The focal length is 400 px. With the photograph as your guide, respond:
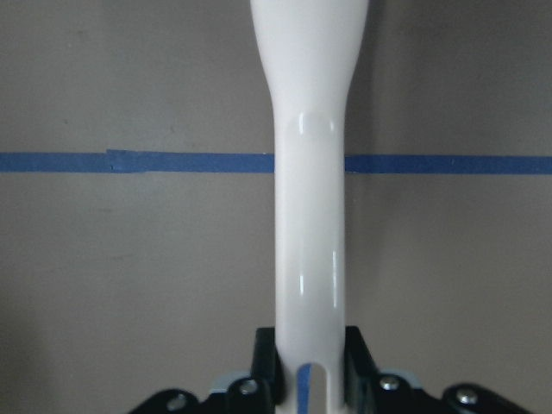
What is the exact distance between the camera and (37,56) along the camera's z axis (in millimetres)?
174

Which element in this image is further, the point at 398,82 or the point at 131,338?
the point at 131,338

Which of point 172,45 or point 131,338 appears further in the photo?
point 131,338

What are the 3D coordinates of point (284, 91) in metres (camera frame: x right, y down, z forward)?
(0.001, -0.037, 0.131)

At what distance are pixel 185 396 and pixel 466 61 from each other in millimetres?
182

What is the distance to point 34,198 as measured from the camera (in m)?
0.197

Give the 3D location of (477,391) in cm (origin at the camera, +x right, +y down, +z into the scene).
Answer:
(5.2, 4.9, 10.4)

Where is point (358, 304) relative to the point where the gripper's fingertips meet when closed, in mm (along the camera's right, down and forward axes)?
(34, -2, 71)

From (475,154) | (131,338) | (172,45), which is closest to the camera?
(172,45)

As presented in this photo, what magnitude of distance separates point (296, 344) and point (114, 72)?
0.141 metres

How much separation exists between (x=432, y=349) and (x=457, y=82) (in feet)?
0.521

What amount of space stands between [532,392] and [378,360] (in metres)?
0.114

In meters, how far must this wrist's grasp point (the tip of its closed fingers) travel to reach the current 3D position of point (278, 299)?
0.038

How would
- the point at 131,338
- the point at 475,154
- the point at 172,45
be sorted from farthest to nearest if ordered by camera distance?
the point at 131,338 > the point at 475,154 > the point at 172,45

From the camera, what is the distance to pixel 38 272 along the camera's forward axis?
21.1 cm

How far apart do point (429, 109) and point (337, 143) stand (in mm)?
86

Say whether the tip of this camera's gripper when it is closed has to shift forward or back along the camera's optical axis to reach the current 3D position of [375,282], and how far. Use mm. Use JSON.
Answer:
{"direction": "forward", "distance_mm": 67}

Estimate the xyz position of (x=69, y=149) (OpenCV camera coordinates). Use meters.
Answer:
(-0.101, -0.026, 0.189)

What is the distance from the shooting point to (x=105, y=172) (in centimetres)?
19.4

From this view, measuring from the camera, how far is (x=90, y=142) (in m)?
0.189

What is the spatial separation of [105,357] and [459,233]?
214mm

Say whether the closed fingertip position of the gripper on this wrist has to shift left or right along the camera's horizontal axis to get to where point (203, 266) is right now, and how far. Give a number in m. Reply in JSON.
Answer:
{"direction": "left", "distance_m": 0.053}

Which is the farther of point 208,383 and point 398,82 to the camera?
point 208,383

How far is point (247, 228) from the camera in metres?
0.210

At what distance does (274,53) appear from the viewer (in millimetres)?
131

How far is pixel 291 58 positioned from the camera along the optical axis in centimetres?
12.8

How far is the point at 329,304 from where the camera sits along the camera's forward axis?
0.130 m
